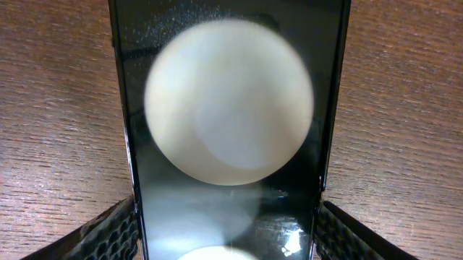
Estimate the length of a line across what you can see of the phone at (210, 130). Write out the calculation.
True size ≈ 7.3 cm
Edge pixels: (125, 130), (332, 130)
Size in pixels = 332 - 125 = 207 px
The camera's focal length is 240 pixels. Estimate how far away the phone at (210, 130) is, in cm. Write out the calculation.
Depth = focal length * true size / size in pixels = 240 * 7.3 / 207 = 8.5 cm
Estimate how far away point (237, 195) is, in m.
0.085
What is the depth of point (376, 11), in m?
0.079
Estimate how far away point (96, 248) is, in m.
0.065
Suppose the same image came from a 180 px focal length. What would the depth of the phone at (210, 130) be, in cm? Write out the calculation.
Depth = focal length * true size / size in pixels = 180 * 7.3 / 207 = 6.3 cm
